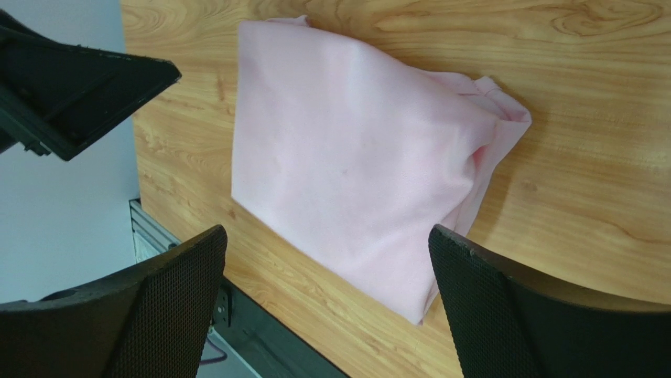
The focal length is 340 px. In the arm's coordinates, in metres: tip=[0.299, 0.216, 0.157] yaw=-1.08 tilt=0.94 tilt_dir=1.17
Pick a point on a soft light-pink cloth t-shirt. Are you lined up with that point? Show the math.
Soft light-pink cloth t-shirt: at (374, 139)
Where the gripper would land, going straight down: (425, 192)
Error right in the picture ≈ -0.041 m
Error up in the picture ≈ 0.032 m
Picture right, in the arm's axes = (cos(yaw), sin(yaw)) = (cos(-1.08), sin(-1.08)) = (0.471, -0.882)
Picture up, in the arm's axes = (-sin(yaw), cos(yaw)) = (0.882, 0.471)
Move = error right × picture right + error up × picture up = -0.041 × (0.471, -0.882) + 0.032 × (0.882, 0.471) = (0.009, 0.051) m
Goal = tip + move = (0.299, 0.216) + (0.009, 0.051) = (0.308, 0.267) m
Length of the move = √(0.009² + 0.051²) = 0.052 m
Lined up (within 0.02 m)? 0.052 ≥ 0.02, so no
